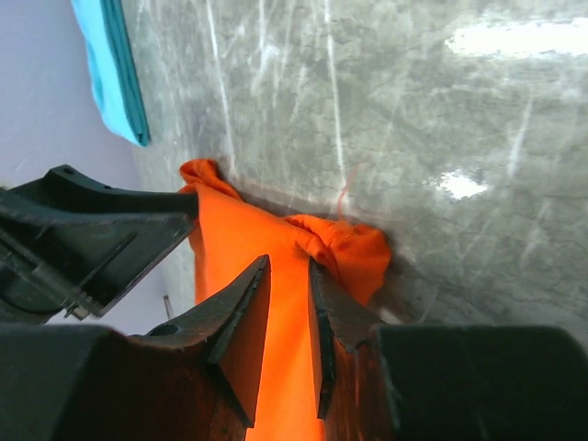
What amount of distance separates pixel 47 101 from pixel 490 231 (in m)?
0.696

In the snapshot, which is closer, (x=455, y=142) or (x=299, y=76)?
(x=455, y=142)

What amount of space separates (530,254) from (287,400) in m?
0.137

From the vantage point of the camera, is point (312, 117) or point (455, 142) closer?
point (455, 142)

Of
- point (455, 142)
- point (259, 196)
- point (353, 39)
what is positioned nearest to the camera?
point (455, 142)

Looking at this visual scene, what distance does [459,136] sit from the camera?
9.0 cm

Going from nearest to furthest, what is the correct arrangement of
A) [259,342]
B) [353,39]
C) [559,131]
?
[559,131], [353,39], [259,342]

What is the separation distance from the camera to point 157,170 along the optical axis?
0.470m

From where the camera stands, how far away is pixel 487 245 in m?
0.092

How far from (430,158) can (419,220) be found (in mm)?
20

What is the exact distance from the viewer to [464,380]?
31 millimetres

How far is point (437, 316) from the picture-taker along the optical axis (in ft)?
0.372

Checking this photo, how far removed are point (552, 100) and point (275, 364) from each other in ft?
0.521

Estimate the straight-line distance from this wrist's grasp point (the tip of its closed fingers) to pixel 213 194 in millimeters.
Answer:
105

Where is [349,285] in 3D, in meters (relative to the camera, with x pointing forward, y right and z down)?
(0.127, 0.017, 0.023)

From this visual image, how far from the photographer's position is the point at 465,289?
102mm

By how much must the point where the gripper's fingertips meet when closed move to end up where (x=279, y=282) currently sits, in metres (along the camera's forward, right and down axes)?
(0.025, -0.005, 0.012)

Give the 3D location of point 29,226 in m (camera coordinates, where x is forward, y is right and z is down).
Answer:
(0.217, -0.165, 0.005)

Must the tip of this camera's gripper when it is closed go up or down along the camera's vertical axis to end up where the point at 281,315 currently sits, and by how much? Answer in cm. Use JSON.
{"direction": "down", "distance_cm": 2.9}

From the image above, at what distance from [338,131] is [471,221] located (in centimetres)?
5.8

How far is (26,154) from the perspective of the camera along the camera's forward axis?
0.587m

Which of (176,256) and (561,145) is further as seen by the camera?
(176,256)

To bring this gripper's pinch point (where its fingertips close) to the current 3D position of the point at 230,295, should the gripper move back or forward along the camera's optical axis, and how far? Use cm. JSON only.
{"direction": "back", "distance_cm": 4.9}

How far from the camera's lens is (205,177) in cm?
25.6

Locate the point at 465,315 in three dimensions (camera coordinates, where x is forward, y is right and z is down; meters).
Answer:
(0.104, 0.048, 0.028)

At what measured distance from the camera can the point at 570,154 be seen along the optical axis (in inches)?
2.79

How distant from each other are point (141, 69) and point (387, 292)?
1.234ft
